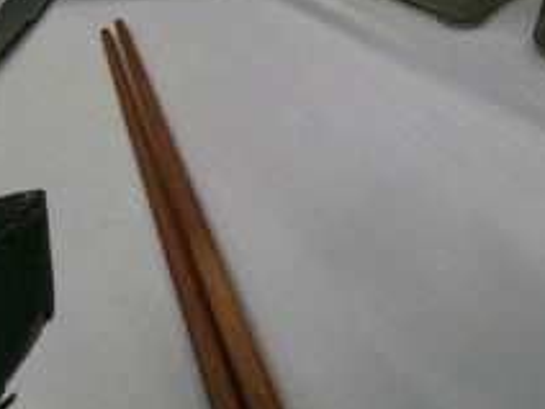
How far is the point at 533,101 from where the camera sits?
18.7 cm

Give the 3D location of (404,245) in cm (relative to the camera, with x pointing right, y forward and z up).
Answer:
(3.7, 15.8, -1.1)

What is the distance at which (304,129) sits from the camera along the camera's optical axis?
192 mm

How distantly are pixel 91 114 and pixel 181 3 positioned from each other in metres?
0.077

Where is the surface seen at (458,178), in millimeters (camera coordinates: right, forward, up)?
(57, 171, 8)

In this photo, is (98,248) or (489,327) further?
(98,248)

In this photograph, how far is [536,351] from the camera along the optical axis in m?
0.136

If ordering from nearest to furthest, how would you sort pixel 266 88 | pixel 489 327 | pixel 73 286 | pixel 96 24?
pixel 489 327
pixel 73 286
pixel 266 88
pixel 96 24

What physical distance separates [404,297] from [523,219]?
0.139 ft

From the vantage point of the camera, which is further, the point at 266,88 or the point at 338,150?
the point at 266,88

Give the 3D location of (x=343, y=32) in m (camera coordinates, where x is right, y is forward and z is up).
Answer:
(0.029, 0.224, 0.070)

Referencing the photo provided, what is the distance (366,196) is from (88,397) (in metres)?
0.094

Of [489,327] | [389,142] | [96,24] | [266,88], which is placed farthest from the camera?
[96,24]

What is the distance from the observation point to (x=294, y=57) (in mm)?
217

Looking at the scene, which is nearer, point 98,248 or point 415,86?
point 98,248

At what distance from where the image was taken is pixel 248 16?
23.9cm

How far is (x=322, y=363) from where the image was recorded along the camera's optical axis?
5.53 inches

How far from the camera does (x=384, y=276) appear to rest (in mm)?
153

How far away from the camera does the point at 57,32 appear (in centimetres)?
25.1

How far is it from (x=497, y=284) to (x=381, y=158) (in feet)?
0.174

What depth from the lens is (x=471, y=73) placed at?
7.86 inches

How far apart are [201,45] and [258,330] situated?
132 millimetres

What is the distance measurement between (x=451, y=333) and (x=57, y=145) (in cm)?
14.7
